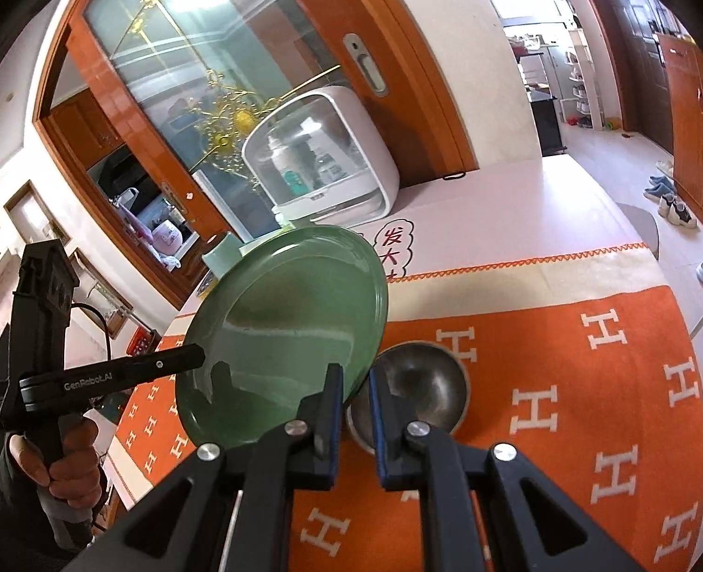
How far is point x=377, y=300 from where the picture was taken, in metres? Depth: 0.135 metres.
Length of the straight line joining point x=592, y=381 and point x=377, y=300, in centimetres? 22.7 centimetres
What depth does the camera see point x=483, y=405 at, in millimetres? Estimated at 228 millimetres.
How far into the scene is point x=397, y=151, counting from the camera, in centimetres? The camera is 57.9 centimetres from point x=397, y=151.
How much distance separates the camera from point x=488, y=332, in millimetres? Estimated at 280 millimetres.
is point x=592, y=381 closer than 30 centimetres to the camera Yep
